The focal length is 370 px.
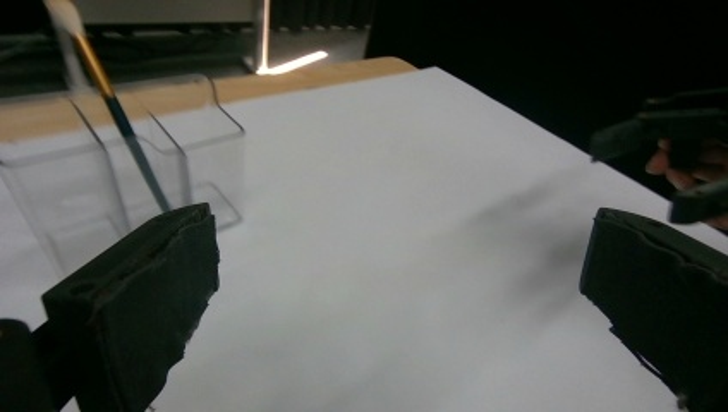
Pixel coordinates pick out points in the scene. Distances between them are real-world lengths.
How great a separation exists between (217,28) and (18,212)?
85.62 inches

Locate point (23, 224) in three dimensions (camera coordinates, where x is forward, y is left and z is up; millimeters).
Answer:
(266, 245, -13)

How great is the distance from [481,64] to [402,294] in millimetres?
1257

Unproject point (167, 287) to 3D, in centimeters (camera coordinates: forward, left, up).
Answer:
(7.0, 3.7, -1.5)

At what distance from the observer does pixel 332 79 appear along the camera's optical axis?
1.950 feet

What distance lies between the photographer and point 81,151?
0.191 meters

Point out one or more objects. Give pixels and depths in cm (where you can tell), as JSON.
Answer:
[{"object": "brush", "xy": [121, 129]}, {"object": "organiser", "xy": [112, 181], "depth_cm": 21.1}]

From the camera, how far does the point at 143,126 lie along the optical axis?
0.261m

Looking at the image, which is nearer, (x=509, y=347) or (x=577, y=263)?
(x=509, y=347)

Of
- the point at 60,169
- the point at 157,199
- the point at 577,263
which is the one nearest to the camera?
the point at 60,169

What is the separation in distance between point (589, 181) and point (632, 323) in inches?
18.76

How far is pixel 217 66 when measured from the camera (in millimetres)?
1838

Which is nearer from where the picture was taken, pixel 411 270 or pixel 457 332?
pixel 457 332

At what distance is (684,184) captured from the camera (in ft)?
1.000

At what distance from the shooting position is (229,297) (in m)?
0.257

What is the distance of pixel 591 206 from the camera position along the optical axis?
43.9 centimetres

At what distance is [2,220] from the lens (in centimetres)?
26.5

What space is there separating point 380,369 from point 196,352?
11.5cm
